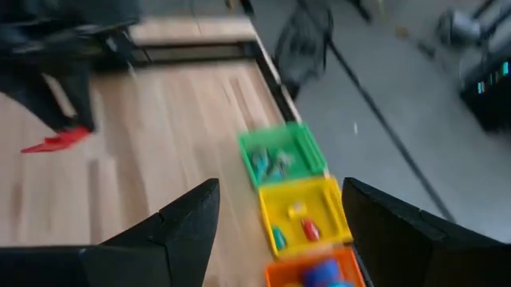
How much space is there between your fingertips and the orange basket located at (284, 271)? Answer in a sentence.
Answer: The distance separating the orange basket located at (284, 271) from the fingertips is 35.3 centimeters.
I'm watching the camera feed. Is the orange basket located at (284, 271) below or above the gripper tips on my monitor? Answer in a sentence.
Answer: In the camera image, the orange basket located at (284, 271) is below the gripper tips.
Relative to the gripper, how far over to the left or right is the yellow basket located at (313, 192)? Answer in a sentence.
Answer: The left/right displacement of the yellow basket located at (313, 192) relative to the tool tip is 9.4 centimeters right.
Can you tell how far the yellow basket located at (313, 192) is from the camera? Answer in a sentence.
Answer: The camera depth at the yellow basket located at (313, 192) is 51.8 centimeters.
